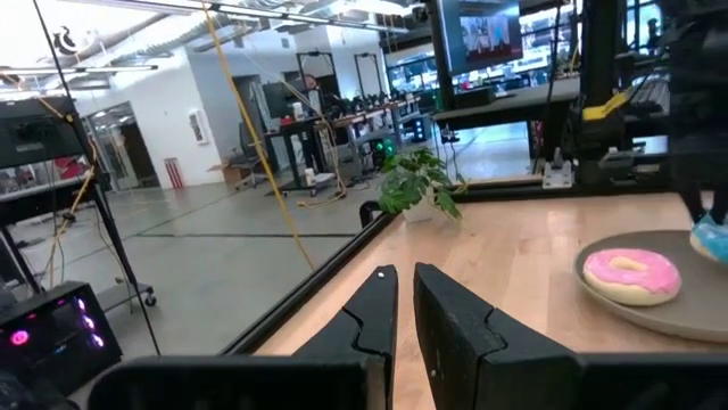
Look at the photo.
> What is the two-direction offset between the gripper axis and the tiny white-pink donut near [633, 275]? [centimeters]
Right 25.5 cm and down 13.1 cm.
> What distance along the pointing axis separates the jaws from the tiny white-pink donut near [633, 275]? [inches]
Approx. 8.8 in.
